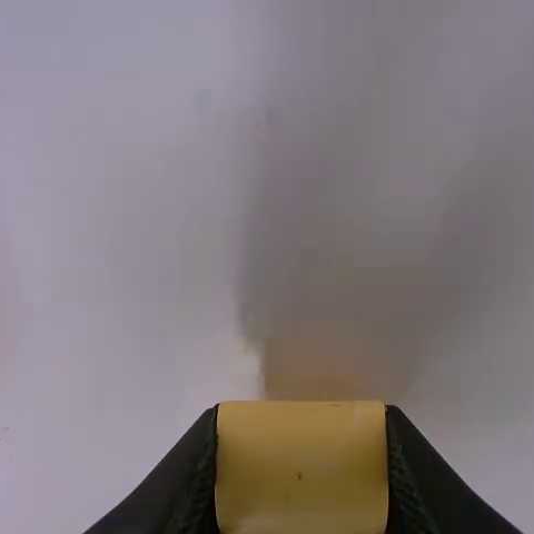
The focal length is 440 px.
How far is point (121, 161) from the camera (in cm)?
8.5
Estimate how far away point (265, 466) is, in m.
0.077
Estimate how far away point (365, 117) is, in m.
0.076
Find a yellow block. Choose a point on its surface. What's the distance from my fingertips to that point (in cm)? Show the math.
Where the fingertips would meet: at (304, 432), depth ≈ 9.5 cm
Yellow block: at (302, 466), depth ≈ 7.7 cm
Ahead = object depth − fingertip depth = 7.7 − 9.5 = -1.8 cm
Right of the fingertips ≈ -0.1 cm
Down from the fingertips ≈ 0.0 cm
Total distance = √(ahead² + right² + down²) = √((-1.8)² + (-0.1)² + 0.0²) = 1.8 cm
